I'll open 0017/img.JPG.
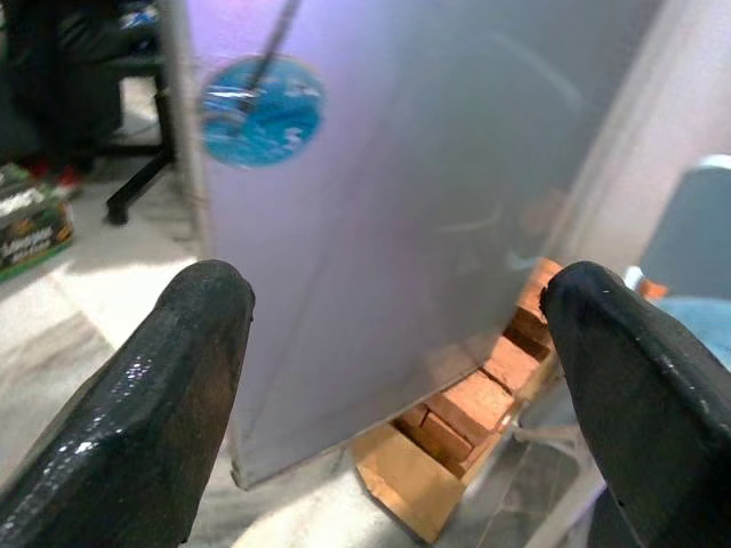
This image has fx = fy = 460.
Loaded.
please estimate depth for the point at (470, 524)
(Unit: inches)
30.9 inches.

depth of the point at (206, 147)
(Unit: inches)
9.5 inches.

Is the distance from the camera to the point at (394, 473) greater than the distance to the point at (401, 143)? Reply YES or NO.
YES.

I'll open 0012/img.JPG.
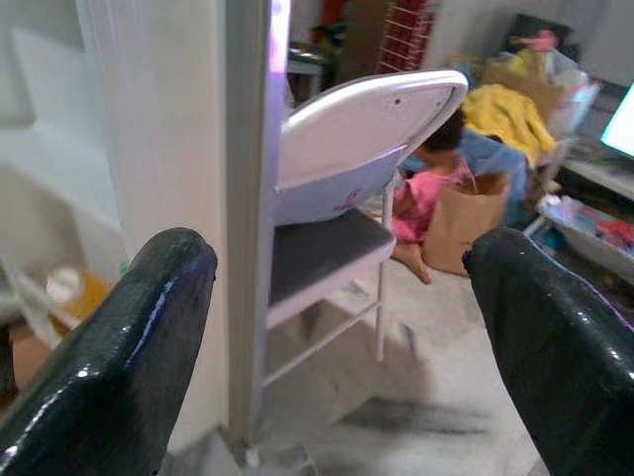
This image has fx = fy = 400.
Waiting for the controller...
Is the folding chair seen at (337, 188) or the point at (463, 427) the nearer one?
The folding chair seen at (337, 188).

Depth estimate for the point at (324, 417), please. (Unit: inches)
35.2 inches.

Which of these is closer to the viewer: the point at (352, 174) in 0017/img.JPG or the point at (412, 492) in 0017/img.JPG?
The point at (352, 174) in 0017/img.JPG.

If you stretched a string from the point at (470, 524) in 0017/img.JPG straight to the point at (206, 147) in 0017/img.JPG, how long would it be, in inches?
30.7 inches.

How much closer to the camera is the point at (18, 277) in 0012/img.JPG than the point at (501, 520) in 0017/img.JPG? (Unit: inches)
8.9 inches.

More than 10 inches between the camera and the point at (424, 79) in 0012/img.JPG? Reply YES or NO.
YES.

